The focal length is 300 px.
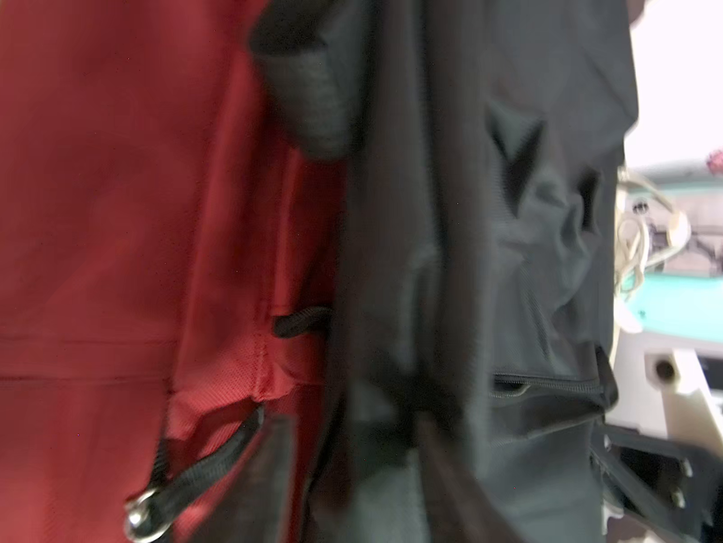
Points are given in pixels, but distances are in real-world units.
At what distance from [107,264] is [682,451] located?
36.3 centimetres

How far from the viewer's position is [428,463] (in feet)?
0.25

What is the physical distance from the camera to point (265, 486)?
0.230 feet

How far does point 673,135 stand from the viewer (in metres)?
0.48

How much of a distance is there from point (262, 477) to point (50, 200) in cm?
9.0

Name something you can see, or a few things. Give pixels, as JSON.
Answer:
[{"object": "black cord", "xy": [207, 473]}]

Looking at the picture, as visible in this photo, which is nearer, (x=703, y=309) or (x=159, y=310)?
(x=159, y=310)

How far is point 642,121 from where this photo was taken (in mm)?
481

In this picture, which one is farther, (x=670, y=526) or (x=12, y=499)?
(x=670, y=526)

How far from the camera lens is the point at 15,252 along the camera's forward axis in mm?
77

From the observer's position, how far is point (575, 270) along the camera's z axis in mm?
203

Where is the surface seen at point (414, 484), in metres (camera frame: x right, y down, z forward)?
(0.016, 0.061, 0.095)

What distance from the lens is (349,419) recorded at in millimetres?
93

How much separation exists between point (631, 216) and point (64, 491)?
679 millimetres

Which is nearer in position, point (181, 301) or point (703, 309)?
point (181, 301)

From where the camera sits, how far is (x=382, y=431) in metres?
0.09

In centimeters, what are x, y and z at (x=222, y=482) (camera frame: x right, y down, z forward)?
(-5.1, 7.2, 11.1)

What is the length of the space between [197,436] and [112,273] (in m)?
0.06
